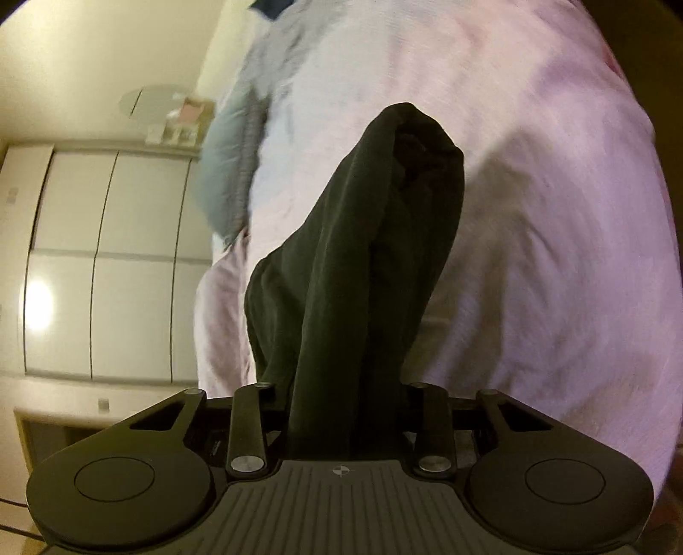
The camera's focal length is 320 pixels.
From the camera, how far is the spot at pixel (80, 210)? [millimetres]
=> Roughly 1424 mm.
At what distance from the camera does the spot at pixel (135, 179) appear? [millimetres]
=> Roughly 1578 mm.
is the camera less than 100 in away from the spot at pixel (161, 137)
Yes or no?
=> Yes.
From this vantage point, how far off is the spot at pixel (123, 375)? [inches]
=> Roughly 60.5 in.
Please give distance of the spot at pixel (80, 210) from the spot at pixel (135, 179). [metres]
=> Roughly 0.422 m.
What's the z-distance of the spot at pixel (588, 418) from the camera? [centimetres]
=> Roughly 11.0 cm.
